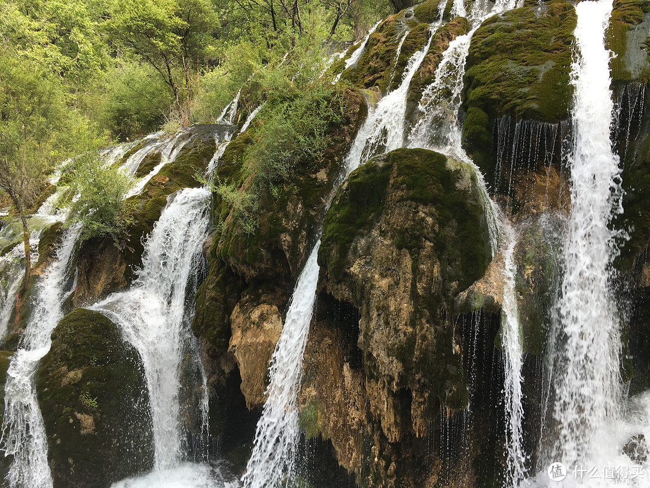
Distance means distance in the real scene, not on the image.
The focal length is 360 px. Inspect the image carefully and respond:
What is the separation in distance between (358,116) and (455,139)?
218 centimetres

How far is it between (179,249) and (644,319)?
9.14m

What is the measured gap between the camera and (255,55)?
14617 millimetres

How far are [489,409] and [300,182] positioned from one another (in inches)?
198

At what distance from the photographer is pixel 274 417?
5.84m

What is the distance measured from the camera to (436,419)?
4.56m

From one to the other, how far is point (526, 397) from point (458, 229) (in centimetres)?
245

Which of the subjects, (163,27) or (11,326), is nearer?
(11,326)

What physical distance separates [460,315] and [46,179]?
55.1ft

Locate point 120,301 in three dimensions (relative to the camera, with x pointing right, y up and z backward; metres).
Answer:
(-4.87, -1.37, -8.58)

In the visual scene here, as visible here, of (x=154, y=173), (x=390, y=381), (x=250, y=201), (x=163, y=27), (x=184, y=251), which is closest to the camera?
(x=390, y=381)

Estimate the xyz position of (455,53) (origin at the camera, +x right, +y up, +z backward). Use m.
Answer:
(2.98, 4.32, -8.19)

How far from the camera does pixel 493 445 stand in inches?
191

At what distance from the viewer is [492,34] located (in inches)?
304

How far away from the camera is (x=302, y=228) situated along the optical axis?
7070 mm

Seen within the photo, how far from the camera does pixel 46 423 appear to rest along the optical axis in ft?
21.6

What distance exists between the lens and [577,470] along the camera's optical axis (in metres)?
4.59

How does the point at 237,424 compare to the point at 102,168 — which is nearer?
the point at 237,424

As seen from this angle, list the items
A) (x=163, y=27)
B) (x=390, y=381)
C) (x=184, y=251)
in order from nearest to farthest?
(x=390, y=381), (x=184, y=251), (x=163, y=27)

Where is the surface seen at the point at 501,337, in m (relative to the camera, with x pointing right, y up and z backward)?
(2.30, -1.22, -4.71)

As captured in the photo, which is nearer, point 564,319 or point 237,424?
point 564,319

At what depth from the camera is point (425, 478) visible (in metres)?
4.71

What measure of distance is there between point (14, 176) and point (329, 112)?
9156 mm
